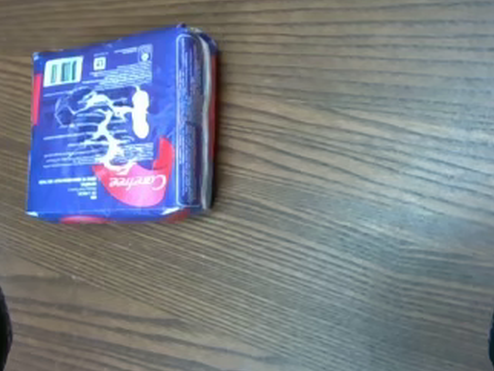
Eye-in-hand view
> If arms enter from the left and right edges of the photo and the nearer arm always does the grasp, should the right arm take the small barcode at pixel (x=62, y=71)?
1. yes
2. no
2
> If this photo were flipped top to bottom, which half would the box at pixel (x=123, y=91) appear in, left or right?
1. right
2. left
2
